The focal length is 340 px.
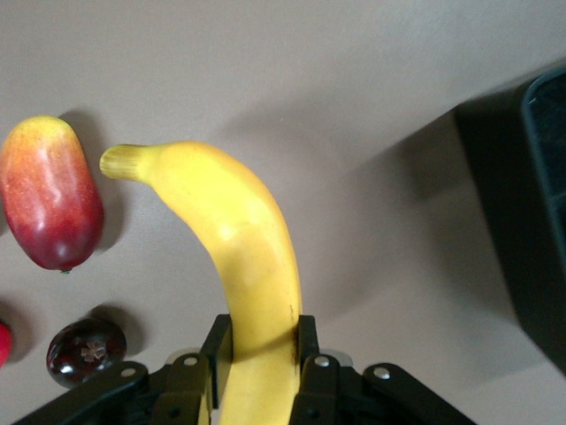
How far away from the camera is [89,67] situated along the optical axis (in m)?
0.273

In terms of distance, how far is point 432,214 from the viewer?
0.294m

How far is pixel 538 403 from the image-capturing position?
33.9 centimetres

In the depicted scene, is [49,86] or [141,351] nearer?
[49,86]

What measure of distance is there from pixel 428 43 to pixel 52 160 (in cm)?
29.5

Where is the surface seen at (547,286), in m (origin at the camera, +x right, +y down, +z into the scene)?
(0.176, 0.047, 0.228)

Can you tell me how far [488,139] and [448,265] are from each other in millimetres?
123

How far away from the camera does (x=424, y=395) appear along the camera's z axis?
9.9cm

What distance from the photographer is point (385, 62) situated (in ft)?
0.869

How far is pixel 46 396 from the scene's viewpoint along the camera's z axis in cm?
35.7

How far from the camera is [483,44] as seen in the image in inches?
10.20

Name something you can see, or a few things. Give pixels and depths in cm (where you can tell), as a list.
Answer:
- apple (4, 342)
- box (539, 222): 20.5 cm

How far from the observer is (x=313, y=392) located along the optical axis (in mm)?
96

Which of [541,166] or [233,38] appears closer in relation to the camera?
[541,166]

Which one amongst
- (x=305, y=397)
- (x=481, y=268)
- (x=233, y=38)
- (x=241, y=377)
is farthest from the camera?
(x=481, y=268)

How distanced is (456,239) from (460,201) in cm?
3.4

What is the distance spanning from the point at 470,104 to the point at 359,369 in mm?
256

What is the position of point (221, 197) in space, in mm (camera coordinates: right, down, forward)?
(-27, -8, 146)
